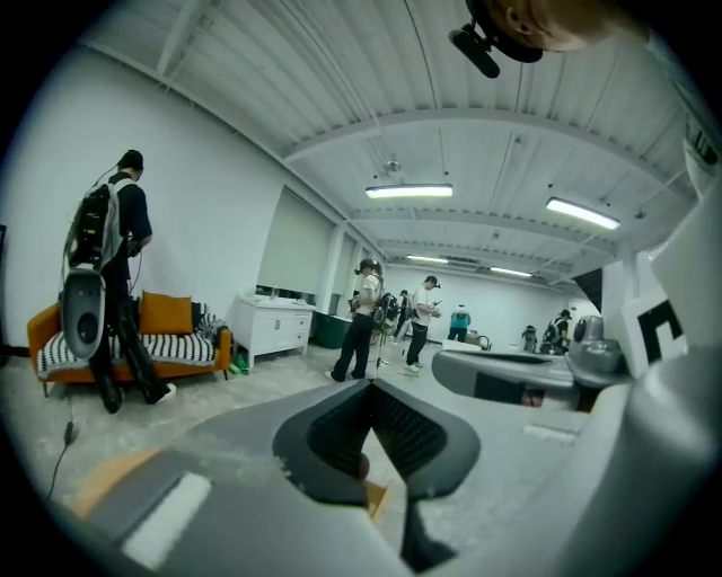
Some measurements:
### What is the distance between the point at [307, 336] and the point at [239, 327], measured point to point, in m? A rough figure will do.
1.0 metres

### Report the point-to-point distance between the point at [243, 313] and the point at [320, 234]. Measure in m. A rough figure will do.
2.2 metres

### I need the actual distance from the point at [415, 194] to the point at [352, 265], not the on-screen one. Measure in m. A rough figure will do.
2.7 metres

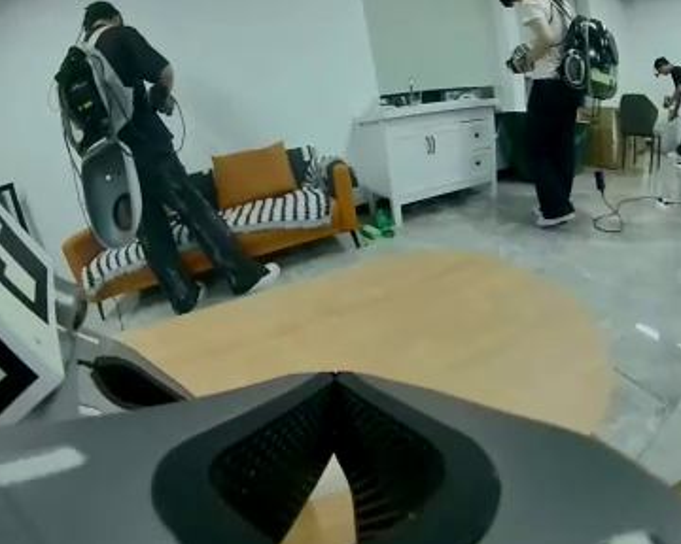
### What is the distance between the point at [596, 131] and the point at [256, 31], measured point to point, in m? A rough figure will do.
3.4 metres

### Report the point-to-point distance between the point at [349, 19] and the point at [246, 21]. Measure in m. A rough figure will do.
0.8 metres

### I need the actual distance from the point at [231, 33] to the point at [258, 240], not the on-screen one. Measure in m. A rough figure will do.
1.5 metres

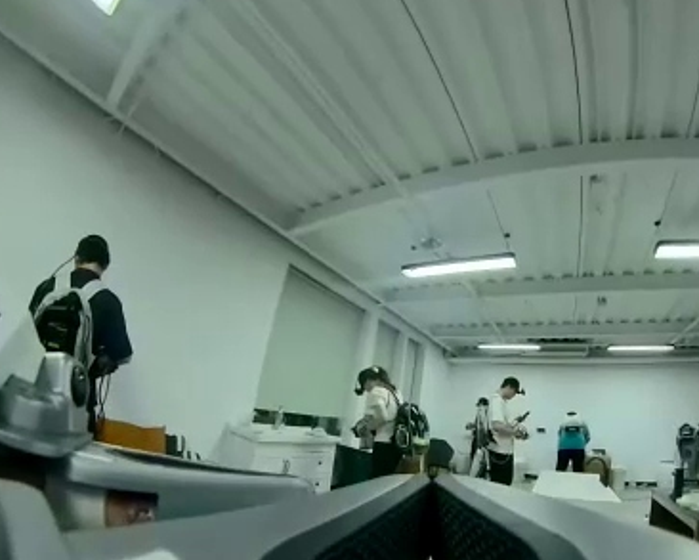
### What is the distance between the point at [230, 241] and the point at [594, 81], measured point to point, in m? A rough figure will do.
3.0 metres

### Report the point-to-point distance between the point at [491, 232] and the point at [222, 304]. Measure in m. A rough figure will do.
2.5 metres

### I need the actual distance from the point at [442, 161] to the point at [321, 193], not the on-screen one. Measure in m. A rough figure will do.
1.1 metres

